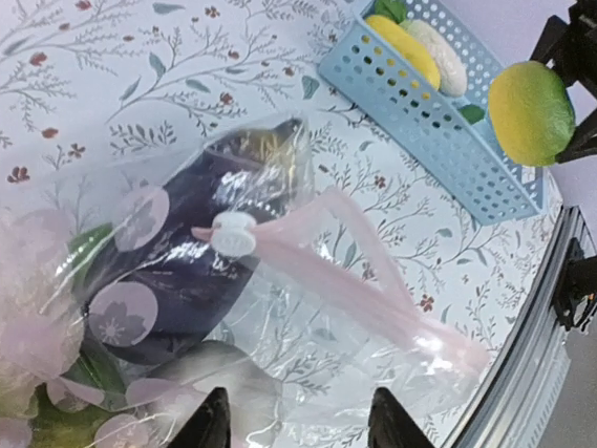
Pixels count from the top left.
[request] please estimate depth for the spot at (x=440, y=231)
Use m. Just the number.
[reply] 0.353
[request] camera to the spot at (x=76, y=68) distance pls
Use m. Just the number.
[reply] 0.226
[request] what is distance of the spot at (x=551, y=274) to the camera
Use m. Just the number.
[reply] 0.457
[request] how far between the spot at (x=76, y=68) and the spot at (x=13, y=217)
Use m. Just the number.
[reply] 0.127
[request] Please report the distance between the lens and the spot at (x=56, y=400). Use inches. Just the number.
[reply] 4.2
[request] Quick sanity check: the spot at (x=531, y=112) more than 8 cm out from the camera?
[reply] Yes.
